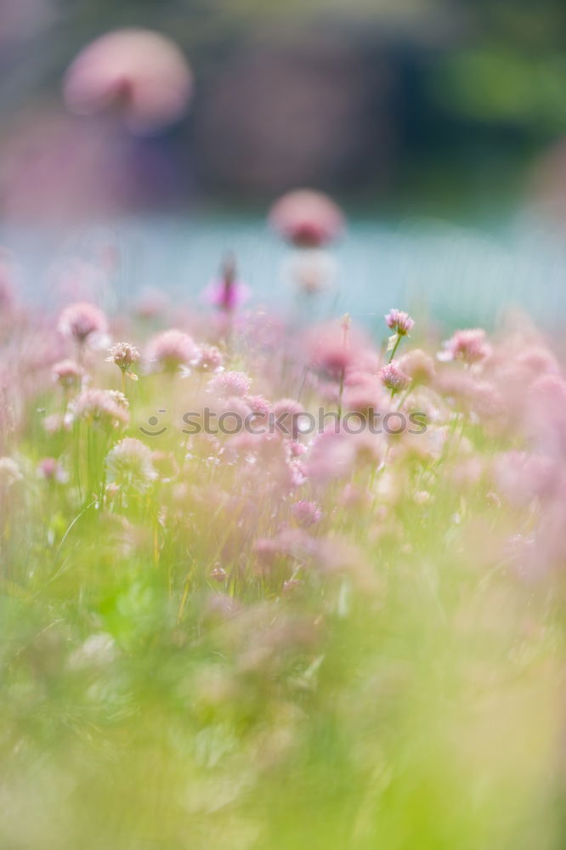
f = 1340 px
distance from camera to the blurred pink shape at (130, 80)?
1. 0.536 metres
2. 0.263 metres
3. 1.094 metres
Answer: 2. 0.263 metres
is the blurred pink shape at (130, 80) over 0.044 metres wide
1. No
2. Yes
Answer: 1. No
